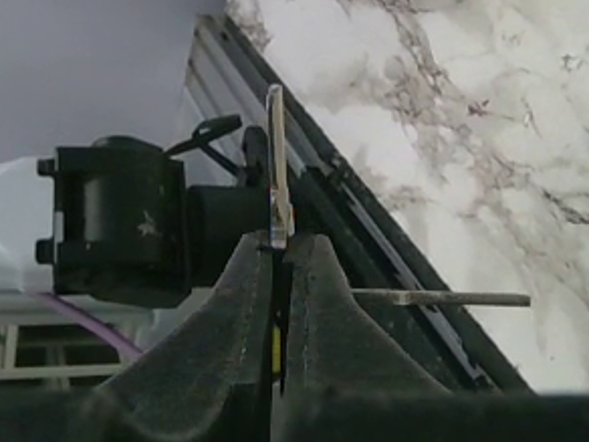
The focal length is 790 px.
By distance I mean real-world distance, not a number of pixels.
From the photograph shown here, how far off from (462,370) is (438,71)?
0.133 meters

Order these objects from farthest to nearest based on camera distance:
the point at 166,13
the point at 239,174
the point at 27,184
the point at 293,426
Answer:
the point at 166,13 → the point at 239,174 → the point at 27,184 → the point at 293,426

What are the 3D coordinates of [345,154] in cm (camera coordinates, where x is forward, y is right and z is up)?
(44.5, 2.9, 3.8)

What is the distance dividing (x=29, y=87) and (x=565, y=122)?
0.542 metres

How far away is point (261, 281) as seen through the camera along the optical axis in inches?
4.57

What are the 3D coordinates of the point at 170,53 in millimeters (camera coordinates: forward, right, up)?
(725, -114, 155)

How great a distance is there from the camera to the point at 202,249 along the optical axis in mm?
459

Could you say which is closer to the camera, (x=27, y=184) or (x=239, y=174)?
(x=27, y=184)

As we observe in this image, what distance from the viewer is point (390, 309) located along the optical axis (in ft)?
1.315

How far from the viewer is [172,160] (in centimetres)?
46.3

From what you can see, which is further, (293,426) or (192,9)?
(192,9)

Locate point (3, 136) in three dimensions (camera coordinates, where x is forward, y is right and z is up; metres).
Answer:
(0.718, -0.262, 0.077)

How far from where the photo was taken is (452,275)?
34.6 centimetres

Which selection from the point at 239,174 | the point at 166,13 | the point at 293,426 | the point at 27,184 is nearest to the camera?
the point at 293,426

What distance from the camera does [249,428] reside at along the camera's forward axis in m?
0.041

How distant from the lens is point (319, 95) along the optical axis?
18.84 inches

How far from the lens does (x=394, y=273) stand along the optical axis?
39.4 cm

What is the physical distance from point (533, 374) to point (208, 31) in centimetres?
48.5

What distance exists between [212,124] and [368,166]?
163 mm

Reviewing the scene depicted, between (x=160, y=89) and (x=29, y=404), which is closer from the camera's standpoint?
(x=29, y=404)

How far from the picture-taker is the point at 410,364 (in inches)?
3.41

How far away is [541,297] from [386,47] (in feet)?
0.545

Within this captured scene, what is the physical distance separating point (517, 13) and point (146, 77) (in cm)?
48.4
